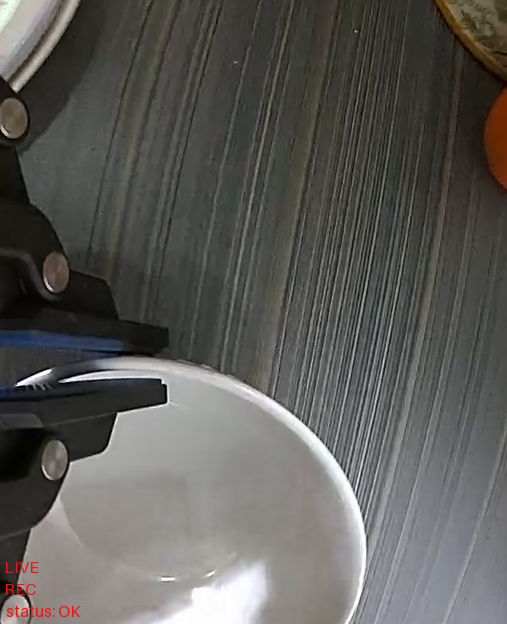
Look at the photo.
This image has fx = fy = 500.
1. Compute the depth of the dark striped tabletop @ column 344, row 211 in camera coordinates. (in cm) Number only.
23.1
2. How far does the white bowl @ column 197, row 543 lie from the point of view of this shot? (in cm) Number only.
15.0
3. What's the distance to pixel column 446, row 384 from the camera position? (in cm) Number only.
25.0
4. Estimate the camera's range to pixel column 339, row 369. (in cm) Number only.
23.6
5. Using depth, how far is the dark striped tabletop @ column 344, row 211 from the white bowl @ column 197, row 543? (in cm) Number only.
16.0
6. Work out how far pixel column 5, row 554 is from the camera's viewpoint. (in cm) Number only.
6.6
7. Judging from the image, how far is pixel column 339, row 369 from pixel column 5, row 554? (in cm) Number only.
18.9
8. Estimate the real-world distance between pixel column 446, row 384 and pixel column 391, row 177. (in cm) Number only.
11.2
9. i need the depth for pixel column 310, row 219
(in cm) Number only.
22.7
